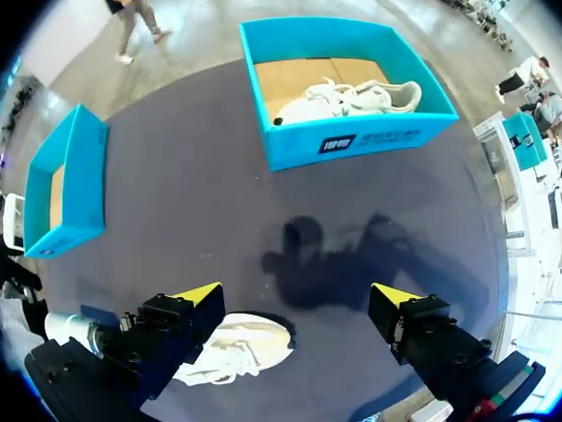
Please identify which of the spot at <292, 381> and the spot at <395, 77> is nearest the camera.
spot at <292, 381>
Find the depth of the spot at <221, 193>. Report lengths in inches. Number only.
14.1
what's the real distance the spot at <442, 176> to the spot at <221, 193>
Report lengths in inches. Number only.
19.6
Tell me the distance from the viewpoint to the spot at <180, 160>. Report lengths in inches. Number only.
14.5
